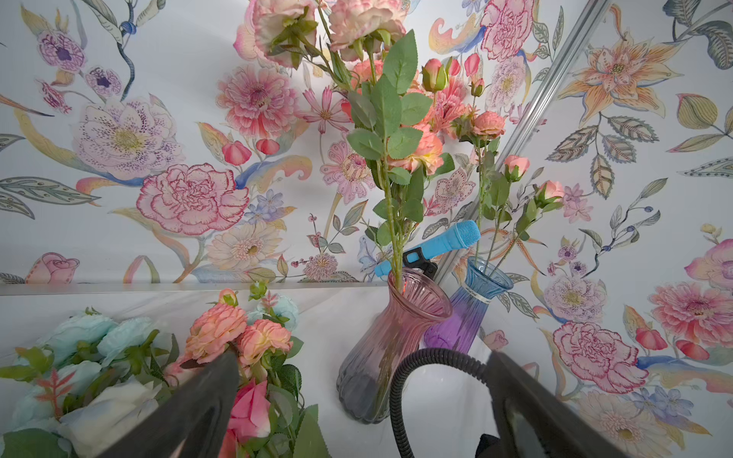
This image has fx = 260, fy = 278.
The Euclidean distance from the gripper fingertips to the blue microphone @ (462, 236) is 42.2 cm.
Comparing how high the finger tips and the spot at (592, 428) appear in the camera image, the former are higher.
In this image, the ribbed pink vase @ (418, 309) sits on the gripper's right.
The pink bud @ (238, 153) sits 43.4 cm from the gripper's fingertips.
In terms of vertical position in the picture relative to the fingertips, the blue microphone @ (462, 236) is further up.
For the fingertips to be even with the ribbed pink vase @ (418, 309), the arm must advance 17.8 cm.
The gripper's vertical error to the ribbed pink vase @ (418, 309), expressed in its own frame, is 14.5 cm down.
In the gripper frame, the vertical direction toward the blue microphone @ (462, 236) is down.
